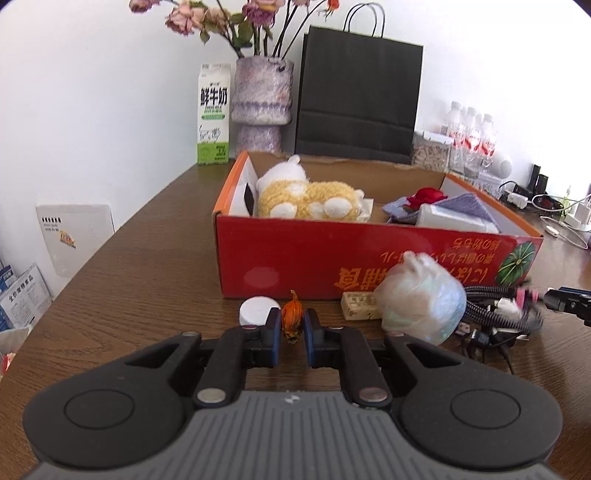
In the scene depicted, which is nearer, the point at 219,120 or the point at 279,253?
the point at 279,253

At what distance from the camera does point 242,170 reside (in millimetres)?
290

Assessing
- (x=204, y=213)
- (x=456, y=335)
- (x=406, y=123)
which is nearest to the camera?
(x=456, y=335)

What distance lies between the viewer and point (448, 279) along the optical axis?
15.7 centimetres

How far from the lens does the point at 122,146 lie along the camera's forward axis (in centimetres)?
63.7

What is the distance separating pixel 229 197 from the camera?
20.5 centimetres

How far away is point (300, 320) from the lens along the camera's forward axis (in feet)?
0.504

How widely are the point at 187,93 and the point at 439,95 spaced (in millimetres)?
650

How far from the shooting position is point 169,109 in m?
0.598

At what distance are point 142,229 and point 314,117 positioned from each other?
40.0 cm

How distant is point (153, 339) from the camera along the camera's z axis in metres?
0.165

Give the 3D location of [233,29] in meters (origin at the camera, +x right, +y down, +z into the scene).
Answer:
(-0.120, -0.437, 0.417)

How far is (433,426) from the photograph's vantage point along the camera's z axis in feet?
0.144

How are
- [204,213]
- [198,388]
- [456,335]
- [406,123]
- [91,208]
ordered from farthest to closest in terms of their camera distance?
1. [91,208]
2. [406,123]
3. [204,213]
4. [456,335]
5. [198,388]

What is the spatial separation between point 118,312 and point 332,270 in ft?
0.556

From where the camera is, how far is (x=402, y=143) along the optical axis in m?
0.536

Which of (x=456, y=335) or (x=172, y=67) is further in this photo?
(x=172, y=67)

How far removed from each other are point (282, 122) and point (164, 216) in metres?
0.330

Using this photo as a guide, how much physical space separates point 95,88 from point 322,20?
0.646 metres

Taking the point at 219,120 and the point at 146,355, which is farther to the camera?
the point at 219,120

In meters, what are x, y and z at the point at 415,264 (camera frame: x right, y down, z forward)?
(0.080, 0.012, 0.167)

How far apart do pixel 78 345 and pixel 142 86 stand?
0.691m

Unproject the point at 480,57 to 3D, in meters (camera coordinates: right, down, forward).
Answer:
(0.525, -0.530, 0.497)
